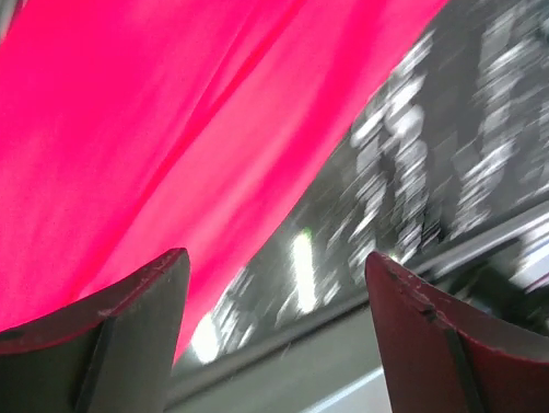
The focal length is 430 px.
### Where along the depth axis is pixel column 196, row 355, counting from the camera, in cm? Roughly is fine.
The camera is 40 cm from pixel column 196, row 355.

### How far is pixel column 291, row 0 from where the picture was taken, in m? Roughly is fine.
Estimated at 0.29 m.

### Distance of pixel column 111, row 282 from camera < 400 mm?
Yes.

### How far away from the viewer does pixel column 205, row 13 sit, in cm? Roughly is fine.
It's roughly 27 cm from the lens.

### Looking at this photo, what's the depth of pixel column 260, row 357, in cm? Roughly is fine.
Looks like 45 cm.

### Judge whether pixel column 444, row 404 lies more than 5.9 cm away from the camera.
Yes.

